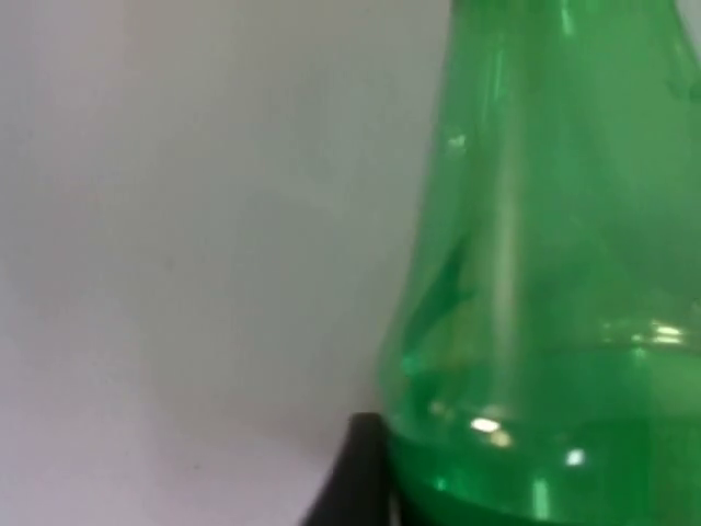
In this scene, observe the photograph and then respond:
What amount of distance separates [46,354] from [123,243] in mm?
24

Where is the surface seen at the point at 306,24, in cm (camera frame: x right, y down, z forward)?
(-0.8, -4.2, 11.4)

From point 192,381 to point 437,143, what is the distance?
2.45 inches

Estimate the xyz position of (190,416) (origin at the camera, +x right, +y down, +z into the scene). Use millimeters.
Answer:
(-30, 26, 125)

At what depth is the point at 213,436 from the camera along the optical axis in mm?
126

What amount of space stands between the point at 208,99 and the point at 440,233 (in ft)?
0.15

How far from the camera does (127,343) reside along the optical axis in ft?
0.40

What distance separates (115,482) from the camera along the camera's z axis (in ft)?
0.41

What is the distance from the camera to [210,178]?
11.7 cm

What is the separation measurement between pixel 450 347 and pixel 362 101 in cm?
4.8

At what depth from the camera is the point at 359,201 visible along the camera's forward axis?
4.76 inches

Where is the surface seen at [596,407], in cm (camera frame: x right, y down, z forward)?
(4.8, 2.6, 13.4)

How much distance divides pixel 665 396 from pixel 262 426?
7.9cm

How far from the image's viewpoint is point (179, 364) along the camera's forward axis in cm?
12.3

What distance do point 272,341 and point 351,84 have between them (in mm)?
48

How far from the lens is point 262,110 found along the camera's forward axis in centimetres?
11.6

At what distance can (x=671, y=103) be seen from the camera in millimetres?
124

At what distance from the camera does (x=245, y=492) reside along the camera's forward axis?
12.9 cm
